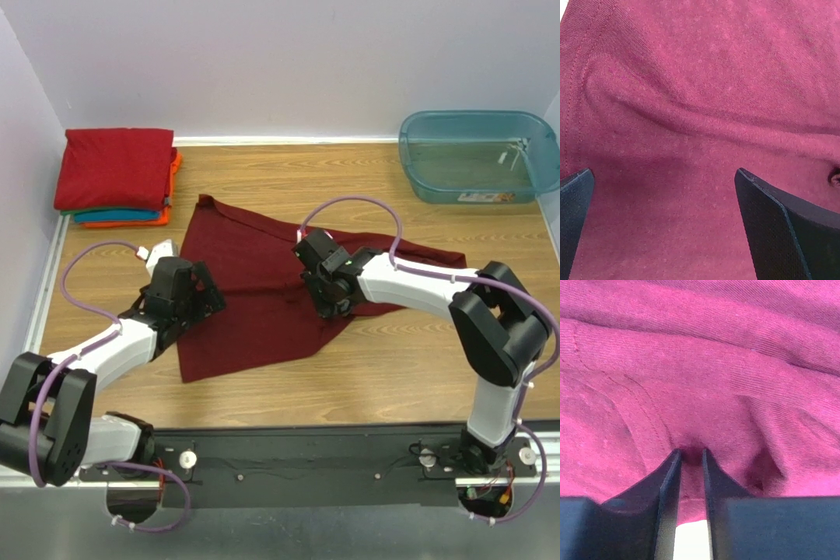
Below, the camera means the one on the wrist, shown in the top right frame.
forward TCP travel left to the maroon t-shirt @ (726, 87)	6.5 centimetres
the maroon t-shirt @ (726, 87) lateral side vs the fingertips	right
